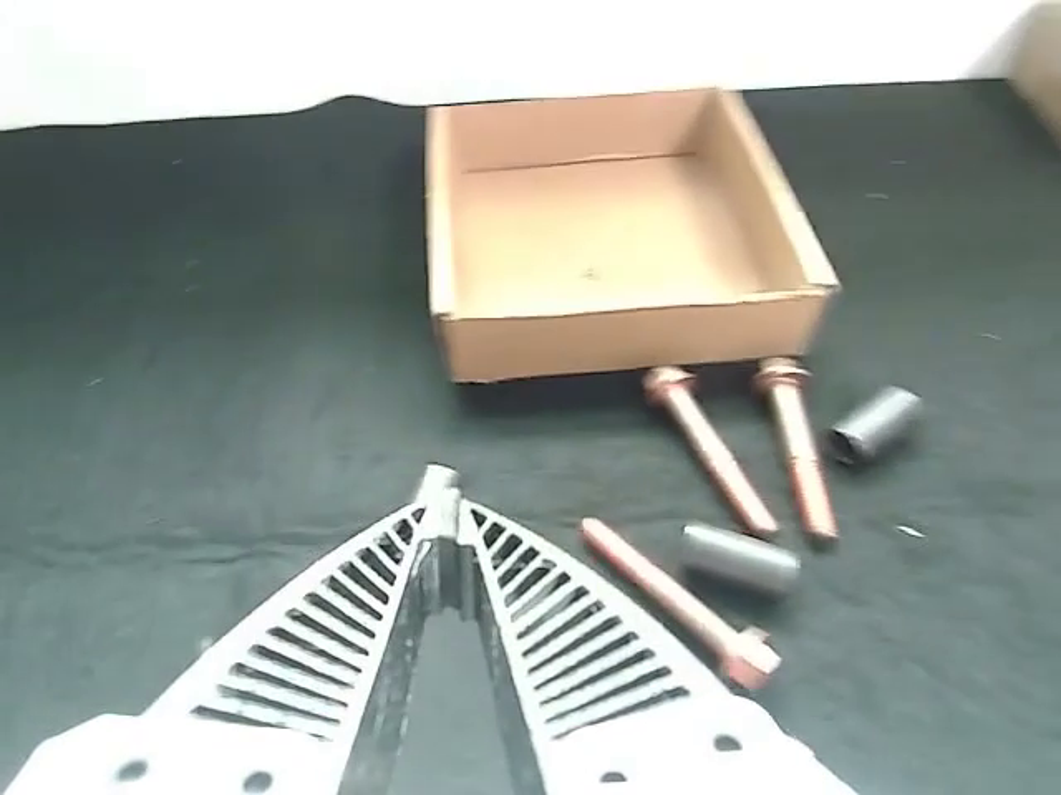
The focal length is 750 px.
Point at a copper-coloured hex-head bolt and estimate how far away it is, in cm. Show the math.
Position in the image: (668, 385)
Edge pixels: (655, 368), (776, 526)
Apparent span = √((776 - 655)² + (526 - 368)²) = 199 px
True span ≈ 7.7 cm
Distance = focal length · true span / apparent span = 750 · 7.7 / 199 = 29.0 cm
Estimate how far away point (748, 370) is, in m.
0.322
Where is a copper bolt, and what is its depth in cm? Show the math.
Position in the image: (750, 661)
Edge pixels: (603, 557), (771, 672)
Apparent span = √((771 - 603)² + (672 - 557)²) = 204 px
True span ≈ 6.4 cm
Distance = focal length · true span / apparent span = 750 · 6.4 / 204 = 23.5 cm
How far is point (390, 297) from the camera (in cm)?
34.5
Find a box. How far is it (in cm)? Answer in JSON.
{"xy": [614, 232], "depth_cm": 36.2}
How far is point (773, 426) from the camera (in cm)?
30.4
